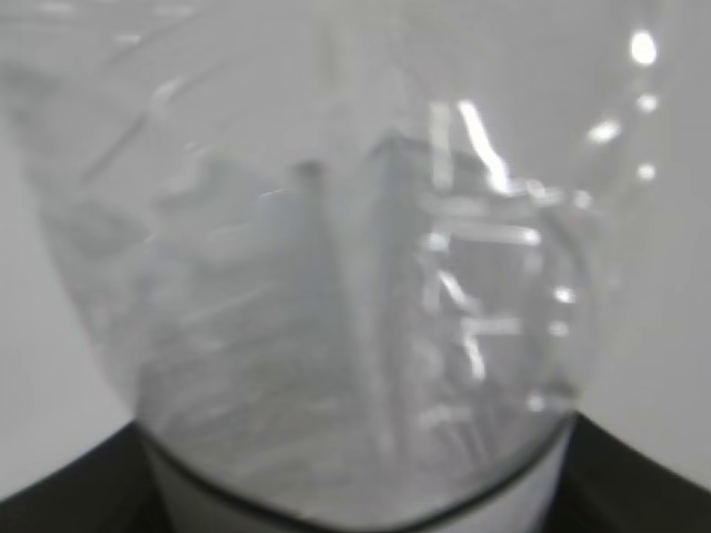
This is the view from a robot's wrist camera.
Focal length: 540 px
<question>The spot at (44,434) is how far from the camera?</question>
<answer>approx. 13.8 inches</answer>
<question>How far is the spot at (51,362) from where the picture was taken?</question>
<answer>approx. 14.4 inches</answer>
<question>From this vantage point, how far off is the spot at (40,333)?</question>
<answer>approx. 14.0 inches</answer>
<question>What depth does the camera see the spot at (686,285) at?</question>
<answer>approx. 14.2 inches</answer>
